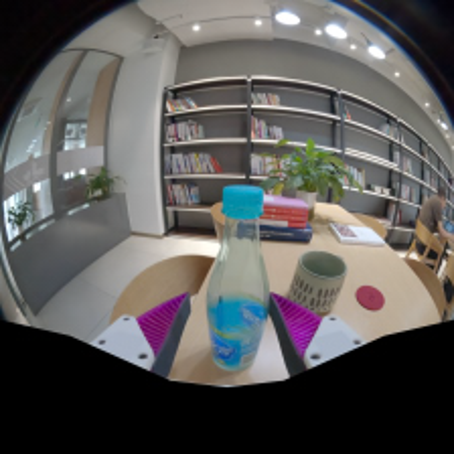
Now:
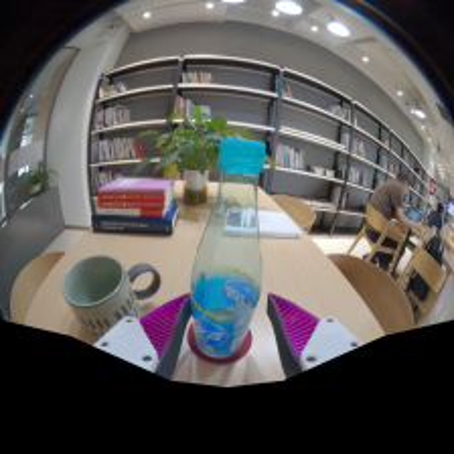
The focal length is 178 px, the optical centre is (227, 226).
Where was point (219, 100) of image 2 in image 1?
[289, 121]
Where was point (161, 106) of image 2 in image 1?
[234, 125]
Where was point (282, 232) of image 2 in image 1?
[375, 241]
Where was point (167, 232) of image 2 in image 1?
[306, 240]
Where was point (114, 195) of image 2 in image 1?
[265, 208]
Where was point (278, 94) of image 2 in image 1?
[340, 116]
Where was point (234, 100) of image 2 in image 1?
[302, 121]
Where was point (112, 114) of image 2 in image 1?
[185, 129]
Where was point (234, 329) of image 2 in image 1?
moved
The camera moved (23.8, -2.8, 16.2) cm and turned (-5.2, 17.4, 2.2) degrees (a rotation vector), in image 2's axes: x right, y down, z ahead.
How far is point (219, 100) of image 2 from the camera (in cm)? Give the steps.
Same point in image 1: (289, 121)
Lens distortion: too large to triangulate
Depth by eye ≈ 162.7 cm
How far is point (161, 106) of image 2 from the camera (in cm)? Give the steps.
Same point in image 1: (234, 125)
Lens distortion: too large to triangulate
Depth by eye ≈ 156.7 cm
